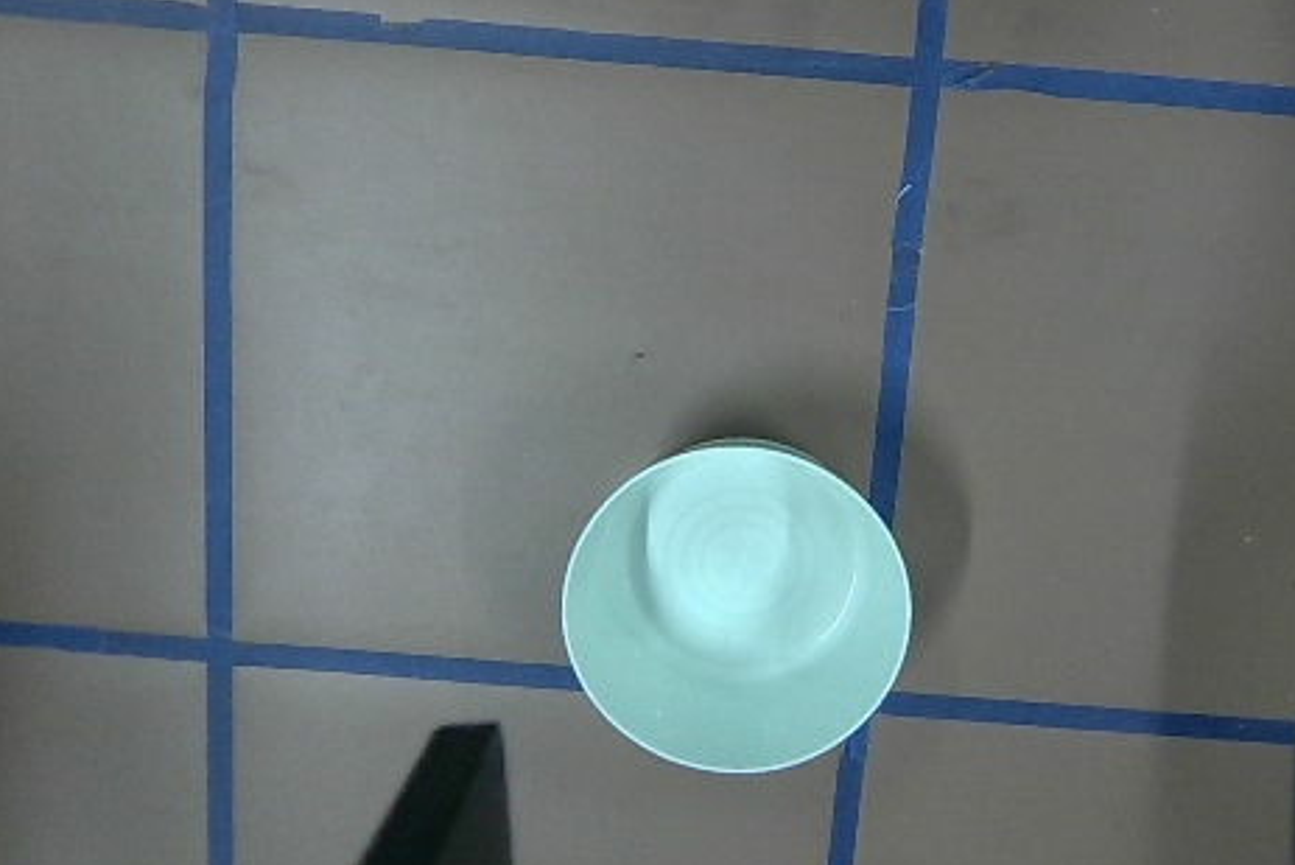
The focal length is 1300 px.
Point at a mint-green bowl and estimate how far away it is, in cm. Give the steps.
Location: (739, 583)
Edge pixels: (617, 490), (854, 728)
Span in the image = √((854 − 617)² + (728 − 490)²) = 336 px
True span ≈ 11.6 cm
Distance = focal length × true span / span in the image = 1300 × 11.6 / 336 = 44.9 cm
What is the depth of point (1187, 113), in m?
0.451
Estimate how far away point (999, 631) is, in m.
0.489
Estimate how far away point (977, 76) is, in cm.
44.8
